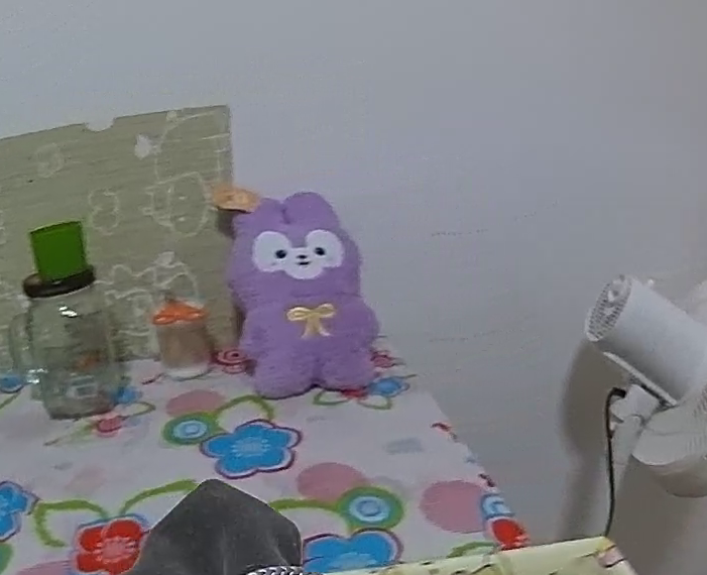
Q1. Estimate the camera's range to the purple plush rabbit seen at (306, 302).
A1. 23.5 inches from the camera.

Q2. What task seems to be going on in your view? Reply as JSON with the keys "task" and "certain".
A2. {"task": "unclear; possibly handling or tidying items on a table", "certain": false}

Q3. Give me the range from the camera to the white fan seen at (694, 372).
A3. 25.7 inches.

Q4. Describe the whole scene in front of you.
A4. A table with a flower-patterned cover stands by a plain pale wall, holding a plush toy, a glass jar with a handle and a smaller container. A patterned panel leans behind them, and a white appliance with a vented round end and a dark cord is off to the right. A dark grey object pokes up at the bottom edge of the view.

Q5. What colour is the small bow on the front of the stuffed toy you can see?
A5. Yellow

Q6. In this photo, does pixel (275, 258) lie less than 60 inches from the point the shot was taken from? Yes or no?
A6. Yes.

